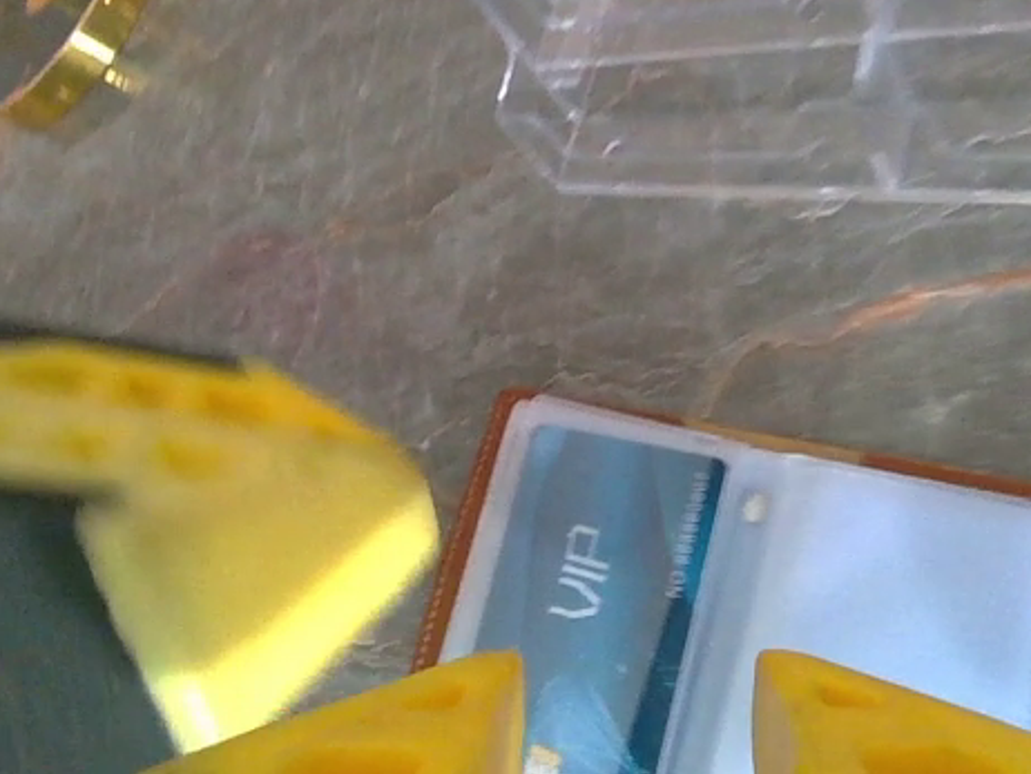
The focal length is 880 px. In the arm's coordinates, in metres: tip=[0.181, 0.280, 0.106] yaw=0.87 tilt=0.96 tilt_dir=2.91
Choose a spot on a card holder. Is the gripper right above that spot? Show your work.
Card holder: pixel (1014, 601)
Going straight down, the gripper lands at: (902, 693)
Error right in the picture ≈ 0.024 m
Error up in the picture ≈ 0.015 m
Picture right, in the arm's axes = (cos(yaw), sin(yaw)) = (cos(0.87), sin(0.87)) = (0.645, 0.764)
Picture up, in the arm's axes = (-sin(yaw), cos(yaw)) = (-0.764, 0.645)
Move = error right × picture right + error up × picture up = 0.024 × (0.645, 0.764) + 0.015 × (-0.764, 0.645) = (0.004, 0.028) m
New position = tip + move = (0.181, 0.280) + (0.004, 0.028) = (0.185, 0.308) m
Length of the move = √(0.004² + 0.028²) = 0.028 m
Lined up (within 0.02 m)? 0.028 ≥ 0.02, so no
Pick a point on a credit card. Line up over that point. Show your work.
Credit card: pixel (592, 596)
Going straight down, the gripper lands at: (902, 693)
Error right in the picture ≈ -0.064 m
Error up in the picture ≈ 0.021 m
Picture right, in the arm's axes = (cos(yaw), sin(yaw)) = (cos(0.87), sin(0.87)) = (0.645, 0.764)
Picture up, in the arm's axes = (-sin(yaw), cos(yaw)) = (-0.764, 0.645)
Move = error right × picture right + error up × picture up = -0.064 × (0.645, 0.764) + 0.021 × (-0.764, 0.645) = (-0.057, -0.035) m
New position = tip + move = (0.181, 0.280) + (-0.057, -0.035) = (0.124, 0.245) m
Length of the move = √((-0.057)² + (-0.035)²) = 0.067 m
Lined up to begin with (within 0.02 m)? 0.067 ≥ 0.02, so no
